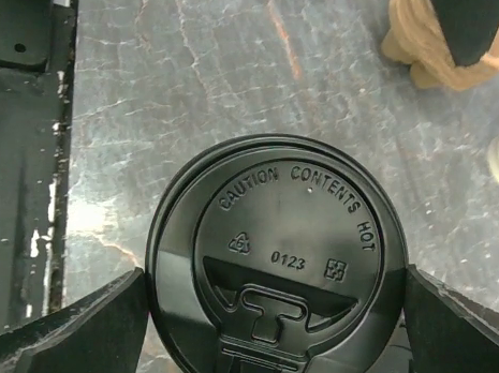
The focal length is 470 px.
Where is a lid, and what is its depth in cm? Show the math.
Location: (277, 250)
Edge pixels: (147, 271), (404, 271)
Span in pixels = 404 - 147 = 257 px
True span: about 7.9 cm
Distance from the camera = focal length * true span / span in pixels = 470 * 7.9 / 257 = 14.4 cm
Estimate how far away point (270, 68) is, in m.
0.370
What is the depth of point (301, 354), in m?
0.139
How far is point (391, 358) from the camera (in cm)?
22.0
